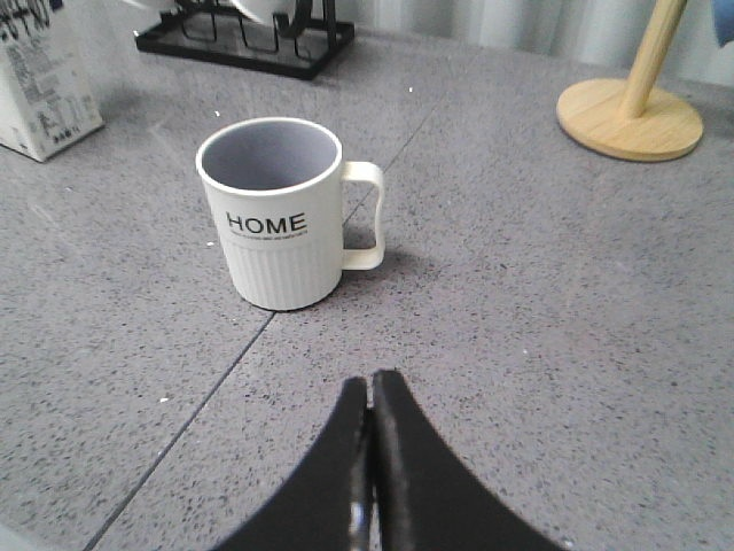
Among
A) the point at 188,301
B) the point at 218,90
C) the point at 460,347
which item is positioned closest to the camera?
the point at 460,347

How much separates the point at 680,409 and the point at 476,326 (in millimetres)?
118

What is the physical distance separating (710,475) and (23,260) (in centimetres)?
44.4

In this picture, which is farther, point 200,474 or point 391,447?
point 200,474

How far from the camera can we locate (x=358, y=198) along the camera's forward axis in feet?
1.496

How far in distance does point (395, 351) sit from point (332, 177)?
11.1 cm

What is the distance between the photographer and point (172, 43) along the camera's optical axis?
2.206ft

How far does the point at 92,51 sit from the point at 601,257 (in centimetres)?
60.4

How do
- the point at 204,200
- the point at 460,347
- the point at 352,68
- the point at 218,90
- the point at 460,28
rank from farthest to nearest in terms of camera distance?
1. the point at 460,28
2. the point at 352,68
3. the point at 218,90
4. the point at 204,200
5. the point at 460,347

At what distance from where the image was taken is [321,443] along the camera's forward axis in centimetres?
8.7

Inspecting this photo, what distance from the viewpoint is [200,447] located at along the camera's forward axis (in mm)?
296

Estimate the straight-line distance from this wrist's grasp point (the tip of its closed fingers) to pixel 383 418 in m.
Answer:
0.024

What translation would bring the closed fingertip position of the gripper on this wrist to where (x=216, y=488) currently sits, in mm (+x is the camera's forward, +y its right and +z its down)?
(164, -76, 79)

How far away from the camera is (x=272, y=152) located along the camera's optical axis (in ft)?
1.171

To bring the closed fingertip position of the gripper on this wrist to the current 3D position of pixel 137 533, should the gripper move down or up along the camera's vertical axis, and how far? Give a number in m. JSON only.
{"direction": "down", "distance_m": 0.094}

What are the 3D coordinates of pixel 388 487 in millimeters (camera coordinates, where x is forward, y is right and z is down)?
(82, 4, 32)

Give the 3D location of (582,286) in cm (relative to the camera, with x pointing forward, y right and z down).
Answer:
(38.1, 14.7, 1.6)

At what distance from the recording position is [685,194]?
457 millimetres

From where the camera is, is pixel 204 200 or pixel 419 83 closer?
pixel 204 200

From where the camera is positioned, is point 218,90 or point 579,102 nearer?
point 579,102

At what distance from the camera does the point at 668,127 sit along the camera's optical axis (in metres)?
0.508

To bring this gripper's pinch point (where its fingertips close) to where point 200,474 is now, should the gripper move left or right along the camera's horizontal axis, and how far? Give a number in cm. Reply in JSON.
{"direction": "left", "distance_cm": 8.5}

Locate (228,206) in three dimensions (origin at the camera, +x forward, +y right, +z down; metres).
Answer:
(0.306, -0.073, -0.030)

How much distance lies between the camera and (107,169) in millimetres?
487

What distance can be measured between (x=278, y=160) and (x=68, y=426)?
0.633 ft

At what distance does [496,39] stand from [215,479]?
59.8 cm

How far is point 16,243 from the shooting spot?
1.366 feet
